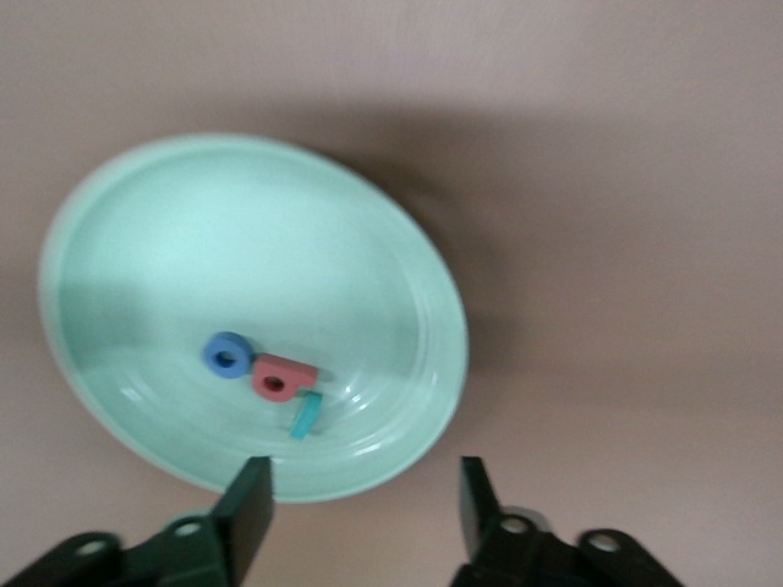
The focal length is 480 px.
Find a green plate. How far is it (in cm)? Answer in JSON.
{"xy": [200, 235], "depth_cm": 22.6}
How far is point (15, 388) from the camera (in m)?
0.28
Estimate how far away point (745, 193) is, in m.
0.21
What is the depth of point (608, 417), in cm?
26.5
